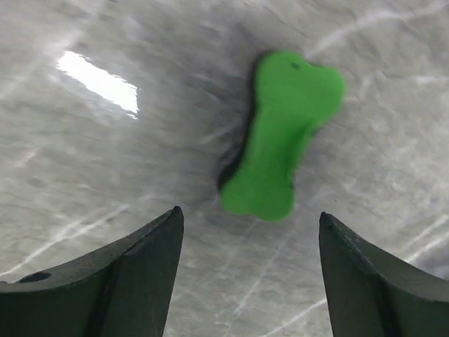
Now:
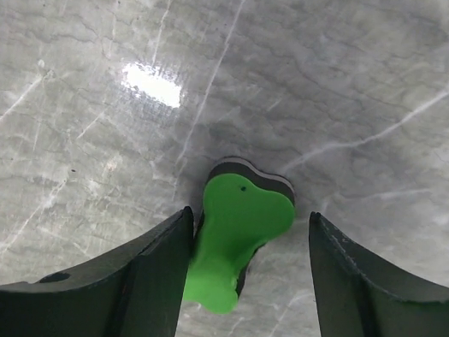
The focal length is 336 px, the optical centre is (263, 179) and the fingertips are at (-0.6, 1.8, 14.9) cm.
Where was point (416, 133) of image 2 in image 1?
out of view
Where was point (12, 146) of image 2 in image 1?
out of view
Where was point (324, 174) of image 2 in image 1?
[373, 46]
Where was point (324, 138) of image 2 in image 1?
[379, 4]
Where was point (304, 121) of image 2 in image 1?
out of view
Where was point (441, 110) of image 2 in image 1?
out of view
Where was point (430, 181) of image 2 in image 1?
out of view
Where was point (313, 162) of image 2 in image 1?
[366, 32]
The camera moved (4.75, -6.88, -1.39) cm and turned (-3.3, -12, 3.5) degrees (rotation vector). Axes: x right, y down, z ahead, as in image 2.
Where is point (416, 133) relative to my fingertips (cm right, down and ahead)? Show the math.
In image 1: out of view, so can't triangulate
Depth ≈ 13.7 cm
Right of the camera = (x - centre x) · depth / focal length = (416 - 263) · 13.7 / 336 = 6.2 cm
Down from the camera = (y - centre y) · depth / focal length = (133 - 179) · 13.7 / 336 = -1.9 cm
From the fingertips = (right, down, depth) - fingertips = (6.2, -1.9, 13.7) - (-0.6, 1.8, 14.9) = (6.8, -3.7, -1.2) cm
Between the fingers? no
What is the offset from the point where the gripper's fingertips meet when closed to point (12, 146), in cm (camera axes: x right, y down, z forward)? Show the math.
In image 1: out of view, so can't triangulate
Depth ≈ 13.9 cm
Right of the camera ≈ -10.6 cm
Down from the camera ≈ -1.4 cm
From the fingertips = (right, down, depth) - fingertips = (-10.6, -1.4, 13.9) - (-0.6, 1.8, 14.9) = (-10.0, -3.2, -1.0) cm
Between the fingers? no
